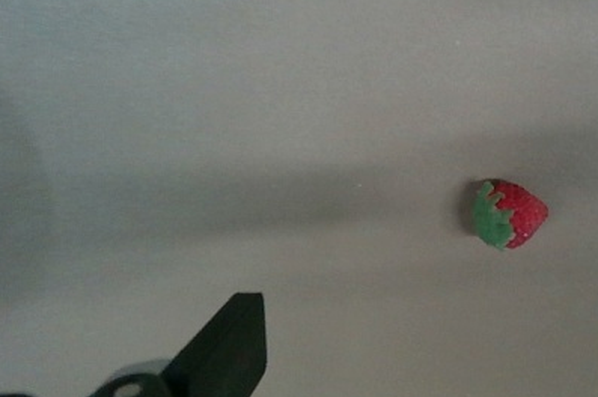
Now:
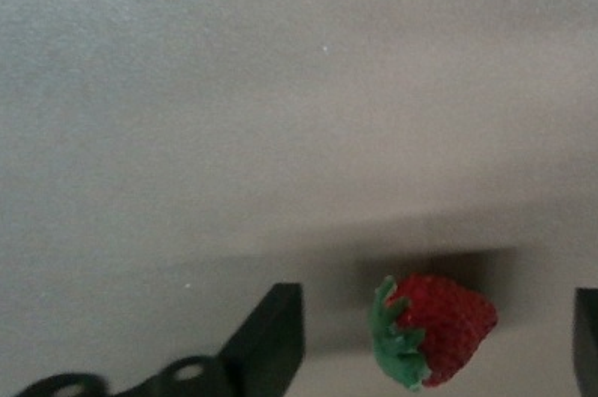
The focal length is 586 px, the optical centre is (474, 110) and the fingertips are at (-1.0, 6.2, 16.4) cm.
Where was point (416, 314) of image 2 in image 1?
[506, 202]
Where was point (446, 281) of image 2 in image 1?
[521, 190]
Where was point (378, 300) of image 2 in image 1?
[482, 195]
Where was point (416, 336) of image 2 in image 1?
[508, 213]
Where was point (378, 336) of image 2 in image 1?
[479, 214]
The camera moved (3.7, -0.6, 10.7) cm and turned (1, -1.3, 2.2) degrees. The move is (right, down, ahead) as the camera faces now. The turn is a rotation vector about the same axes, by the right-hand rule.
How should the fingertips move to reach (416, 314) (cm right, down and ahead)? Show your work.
Same point in image 1: (506, 202)
Lens distortion: small
With the camera's turn undone = (506, 202) rotated by (-1, 1.3, -2.2) degrees = (523, 211)
Parallax in x = 523 - 416 = 107 px
Pixels from centre = 523 - 474 = 49 px
Depth = (focal length × move right - pixels from centre × move ahead) / parallax = (586 × 3.7 - 49 × 10.7) / 107 = (2168.2 - 524.3) / 107 = 1643.9 / 107 = 15.4 cm
Right of the camera = (x - centre x) × depth / focal length = (416 - 474) × 15.4 / 586 = -1.5 cm
Down from the camera = (y - centre y) × depth / focal length = (314 - 110) × 15.4 / 586 = 5.4 cm
Offset = (right, down, depth) - fingertips = (-1.5, 5.4, 15.4) - (-1.0, 6.2, 16.4) = (-0.5, -0.8, -1.0) cm
Between the fingers? yes
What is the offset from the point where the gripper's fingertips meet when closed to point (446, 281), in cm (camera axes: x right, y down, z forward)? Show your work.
Same point in image 1: (521, 190)
Lens distortion: small
With the camera's turn undone = (521, 190) rotated by (-1, 1.3, -2.2) degrees = (538, 198)
Parallax in x = 538 - 446 = 92 px
Pixels from centre = 538 - 474 = 64 px
Depth = (focal length × move right - pixels from centre × move ahead) / parallax = (586 × 3.7 - 64 × 10.7) / 92 = (2168.2 - 684.8) / 92 = 1483.4 / 92 = 16.1 cm
Right of the camera = (x - centre x) × depth / focal length = (446 - 474) × 16.1 / 586 = -0.8 cm
Down from the camera = (y - centre y) × depth / focal length = (281 - 110) × 16.1 / 586 = 4.7 cm
Offset = (right, down, depth) - fingertips = (-0.8, 4.7, 16.1) - (-1.0, 6.2, 16.4) = (0.2, -1.5, -0.3) cm
Between the fingers? maybe
